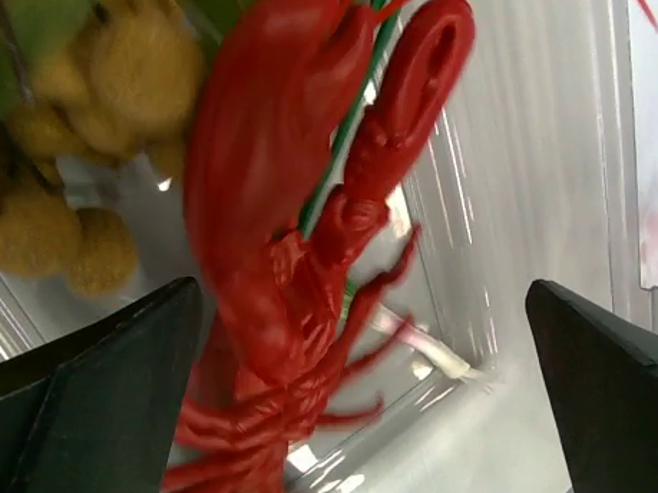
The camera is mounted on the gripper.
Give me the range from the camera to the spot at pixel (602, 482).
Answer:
3.9 inches.
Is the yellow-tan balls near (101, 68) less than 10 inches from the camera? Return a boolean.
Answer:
true
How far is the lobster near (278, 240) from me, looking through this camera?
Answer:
Roughly 6.3 inches.
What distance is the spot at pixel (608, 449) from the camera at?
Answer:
About 3.8 inches from the camera.
